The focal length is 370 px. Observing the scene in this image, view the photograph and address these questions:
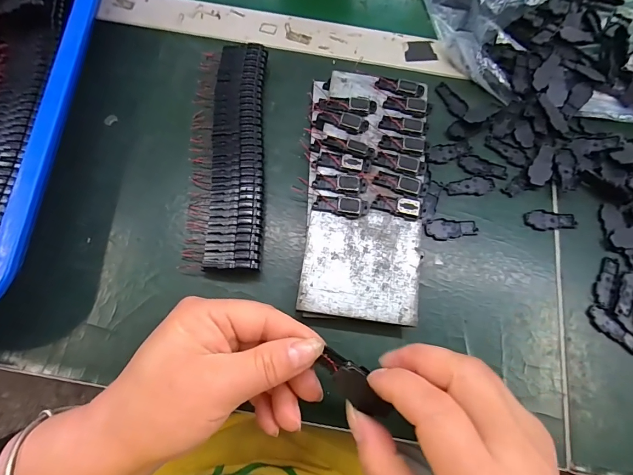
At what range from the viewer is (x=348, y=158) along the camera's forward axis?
27.5cm

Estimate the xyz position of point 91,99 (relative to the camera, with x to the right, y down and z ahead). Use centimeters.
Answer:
(-18.5, -11.4, 30.5)

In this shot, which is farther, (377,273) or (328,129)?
(328,129)

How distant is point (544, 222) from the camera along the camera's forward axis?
0.940ft

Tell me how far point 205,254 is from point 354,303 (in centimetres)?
10.7

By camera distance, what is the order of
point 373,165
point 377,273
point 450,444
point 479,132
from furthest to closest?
1. point 479,132
2. point 373,165
3. point 377,273
4. point 450,444

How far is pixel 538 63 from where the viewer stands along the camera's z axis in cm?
31.7

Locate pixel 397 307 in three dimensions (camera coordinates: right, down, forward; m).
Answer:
(0.054, 0.046, 0.244)

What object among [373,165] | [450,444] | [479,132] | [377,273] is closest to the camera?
[450,444]

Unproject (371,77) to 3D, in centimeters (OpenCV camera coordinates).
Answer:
(4.6, -13.2, 30.6)

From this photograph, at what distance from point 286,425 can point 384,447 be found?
51 mm

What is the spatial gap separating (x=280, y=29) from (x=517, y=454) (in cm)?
35.6

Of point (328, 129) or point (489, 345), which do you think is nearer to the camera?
point (489, 345)

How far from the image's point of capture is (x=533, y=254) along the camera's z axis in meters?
0.278

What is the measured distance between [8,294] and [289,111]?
0.241 metres

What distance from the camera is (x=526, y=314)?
26.1cm

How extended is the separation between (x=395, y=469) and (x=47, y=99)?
0.305 metres

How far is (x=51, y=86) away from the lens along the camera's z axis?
0.252 m

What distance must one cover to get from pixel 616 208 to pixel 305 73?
277 millimetres

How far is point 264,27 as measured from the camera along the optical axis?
33.9 cm

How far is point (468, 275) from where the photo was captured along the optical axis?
0.270 meters

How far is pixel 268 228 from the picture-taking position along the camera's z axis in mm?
274

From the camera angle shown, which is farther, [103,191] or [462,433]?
[103,191]
